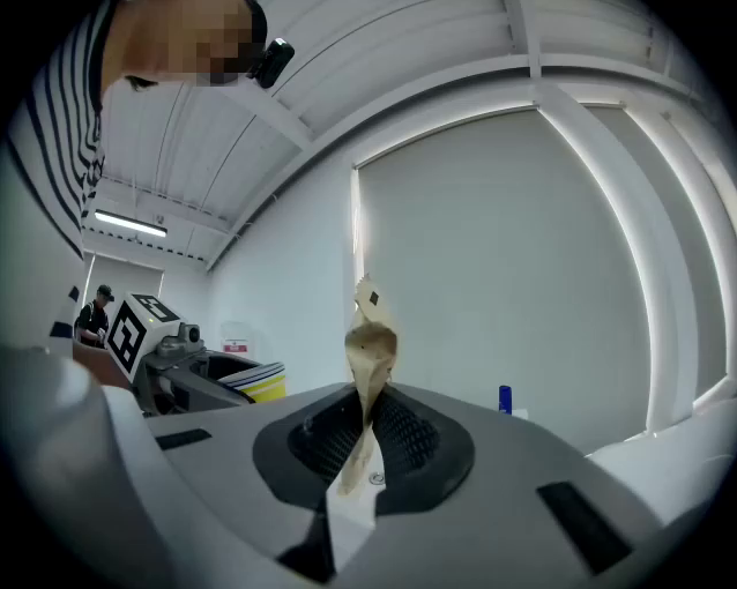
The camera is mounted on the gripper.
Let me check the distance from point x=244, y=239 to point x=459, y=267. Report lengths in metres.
around 2.47 metres
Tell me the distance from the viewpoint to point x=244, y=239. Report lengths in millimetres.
around 1970 millimetres
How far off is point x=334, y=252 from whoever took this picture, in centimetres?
around 96 centimetres
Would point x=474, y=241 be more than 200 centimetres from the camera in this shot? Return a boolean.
false
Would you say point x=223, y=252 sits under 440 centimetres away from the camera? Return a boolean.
true
